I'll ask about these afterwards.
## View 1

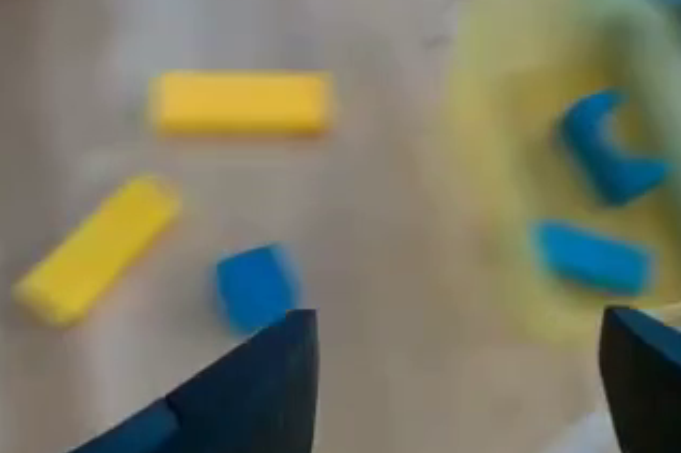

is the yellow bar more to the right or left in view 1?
Left
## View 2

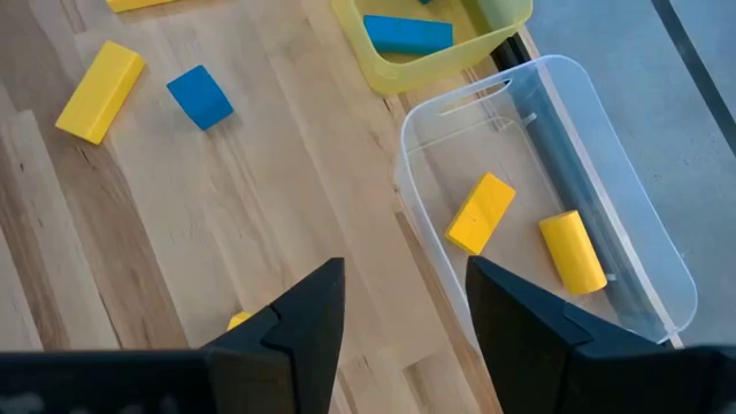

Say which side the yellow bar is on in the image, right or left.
Left
